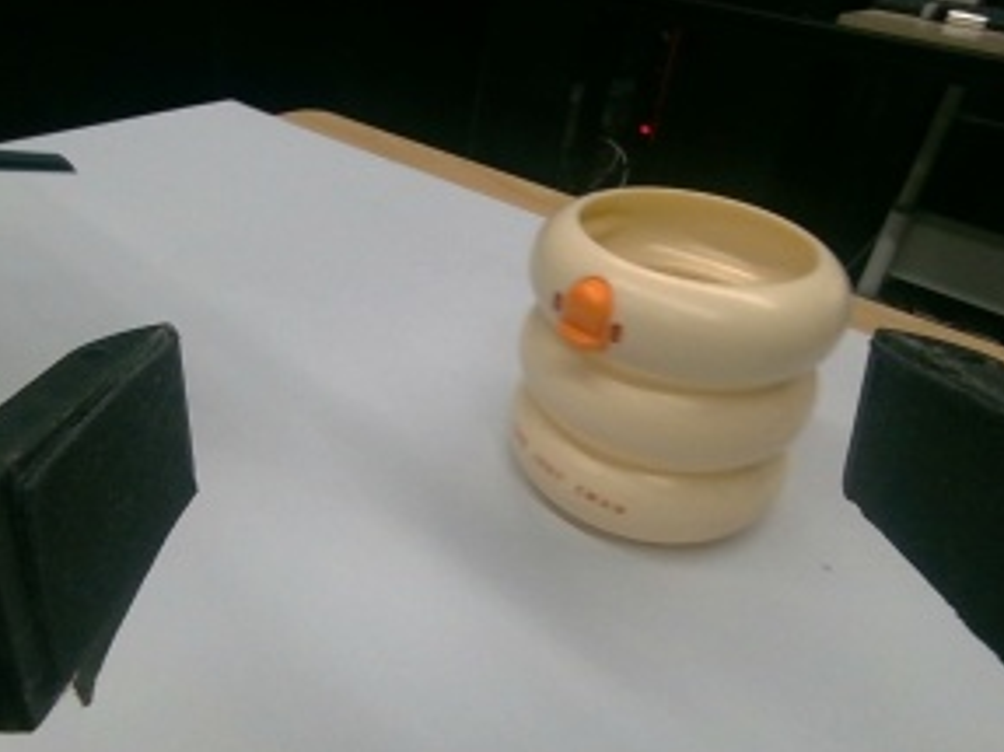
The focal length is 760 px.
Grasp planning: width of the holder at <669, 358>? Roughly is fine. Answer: Approx. 10 centimetres
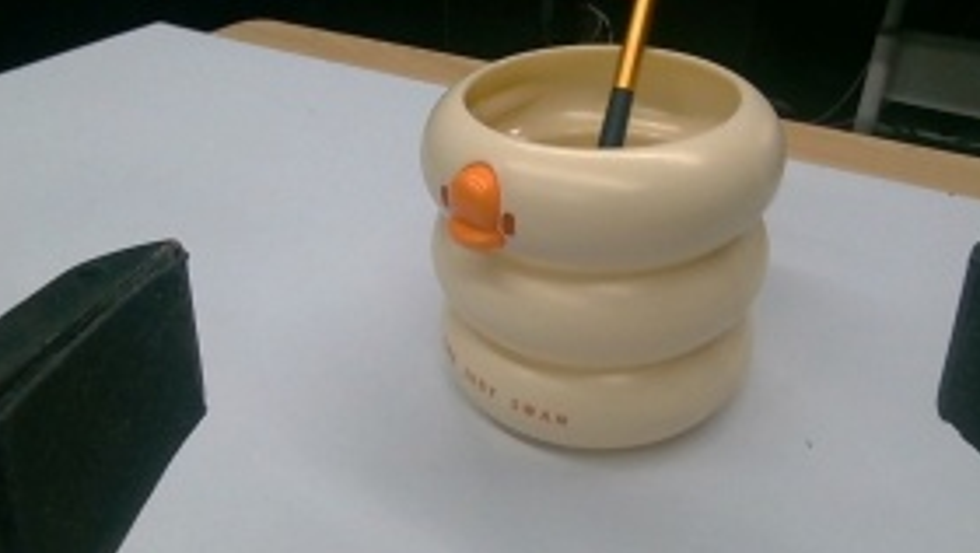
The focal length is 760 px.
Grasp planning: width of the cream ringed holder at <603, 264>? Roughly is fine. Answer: Approx. 10 centimetres
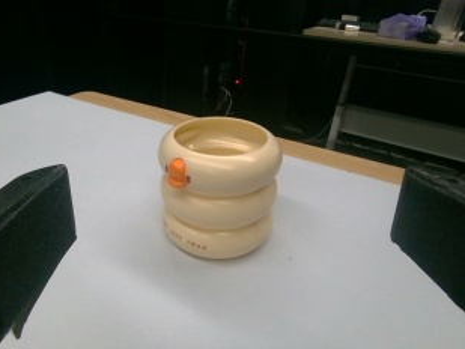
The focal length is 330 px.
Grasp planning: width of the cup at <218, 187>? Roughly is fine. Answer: Approx. 9 centimetres
